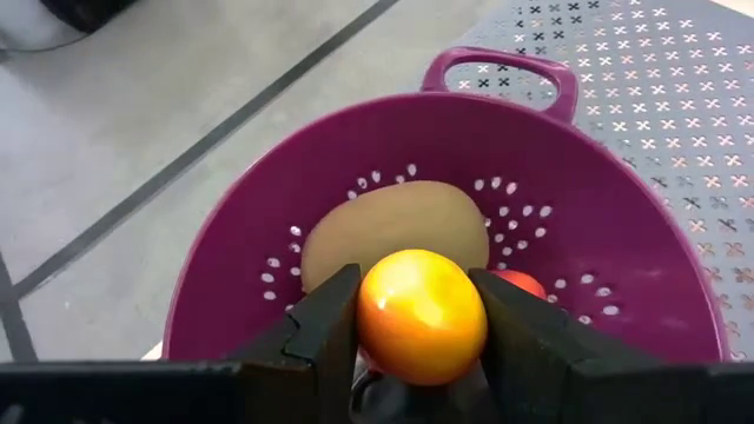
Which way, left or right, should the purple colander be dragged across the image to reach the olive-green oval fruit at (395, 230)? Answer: right
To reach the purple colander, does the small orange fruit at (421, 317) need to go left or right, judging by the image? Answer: left
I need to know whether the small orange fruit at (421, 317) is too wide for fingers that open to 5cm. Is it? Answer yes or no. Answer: no
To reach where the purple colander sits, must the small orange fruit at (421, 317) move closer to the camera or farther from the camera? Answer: farther
